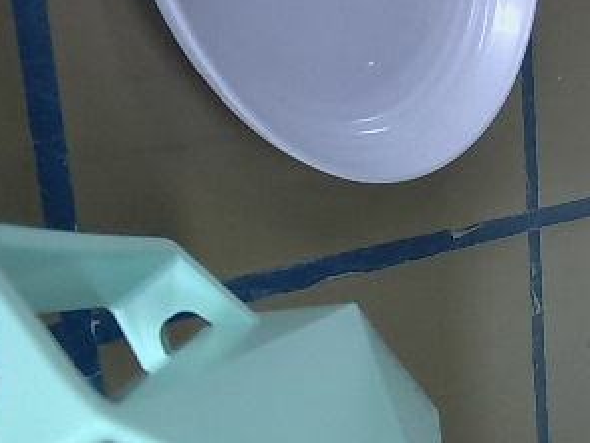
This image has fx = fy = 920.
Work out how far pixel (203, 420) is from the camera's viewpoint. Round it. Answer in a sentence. Pixel (203, 420) sits about 13 cm away.
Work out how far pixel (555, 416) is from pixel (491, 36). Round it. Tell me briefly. Somewhere around 20 cm.
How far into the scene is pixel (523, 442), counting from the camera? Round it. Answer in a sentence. The depth is 43 cm.
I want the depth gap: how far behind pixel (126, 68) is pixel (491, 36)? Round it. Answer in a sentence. Depth difference is 10 cm.
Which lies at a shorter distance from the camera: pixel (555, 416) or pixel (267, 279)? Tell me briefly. Going with pixel (267, 279).
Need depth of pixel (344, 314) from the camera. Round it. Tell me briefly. Approximately 22 cm.
